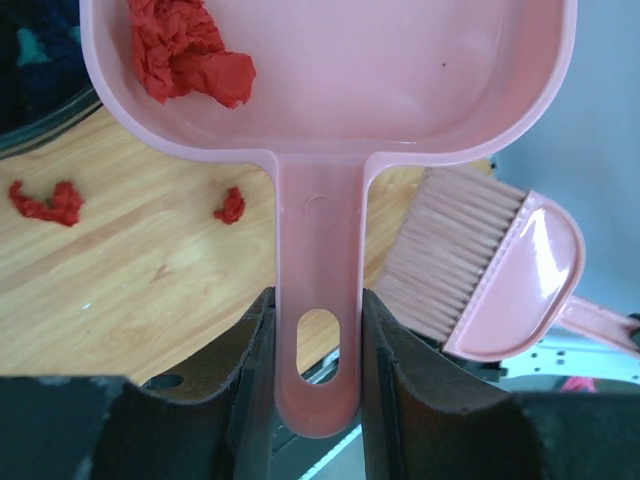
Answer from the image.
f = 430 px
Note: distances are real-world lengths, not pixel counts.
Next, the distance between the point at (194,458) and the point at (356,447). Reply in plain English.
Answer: Approximately 60.3cm.
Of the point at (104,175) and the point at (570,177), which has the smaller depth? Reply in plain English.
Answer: The point at (104,175) is in front.
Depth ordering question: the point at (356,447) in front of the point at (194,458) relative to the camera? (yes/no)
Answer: no
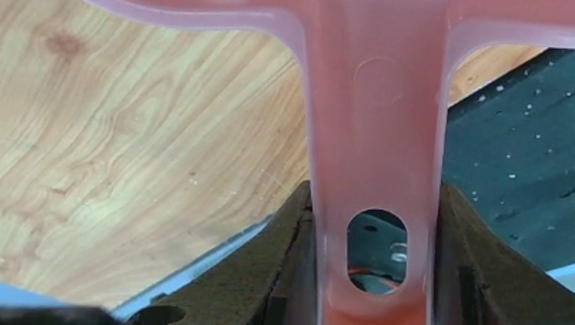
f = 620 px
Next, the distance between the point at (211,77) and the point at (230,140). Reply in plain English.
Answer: Approximately 4.1cm.
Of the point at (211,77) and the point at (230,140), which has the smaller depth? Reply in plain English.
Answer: The point at (211,77) is in front.
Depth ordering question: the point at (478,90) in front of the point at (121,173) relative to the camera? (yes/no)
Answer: yes
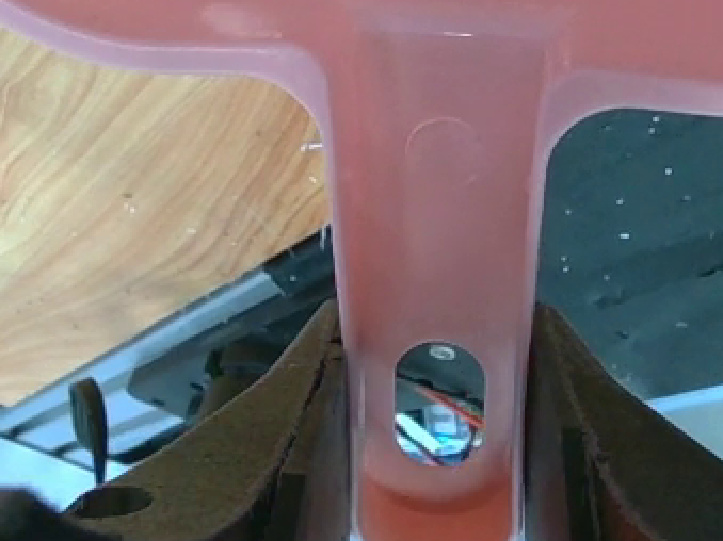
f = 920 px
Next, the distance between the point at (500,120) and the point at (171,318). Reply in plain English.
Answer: Approximately 25.9cm.
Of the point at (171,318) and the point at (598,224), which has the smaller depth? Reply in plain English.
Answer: The point at (598,224) is in front.
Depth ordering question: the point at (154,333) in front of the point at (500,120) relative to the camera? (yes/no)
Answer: no
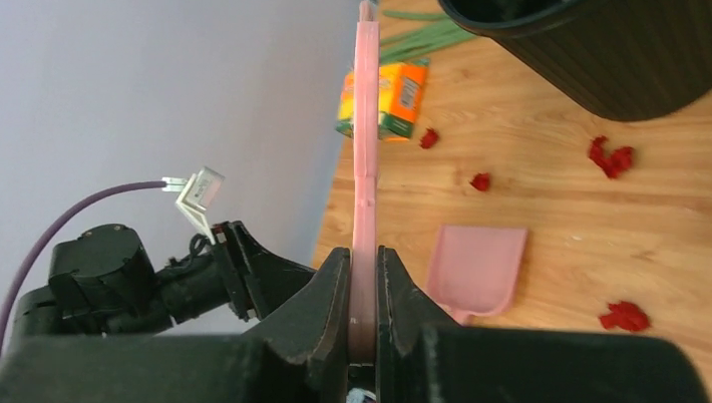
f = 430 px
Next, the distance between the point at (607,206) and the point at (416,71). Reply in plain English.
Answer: Approximately 40.7cm.
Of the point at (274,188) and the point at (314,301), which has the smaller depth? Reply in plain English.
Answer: The point at (314,301) is in front.
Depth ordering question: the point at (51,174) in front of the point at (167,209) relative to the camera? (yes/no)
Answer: yes
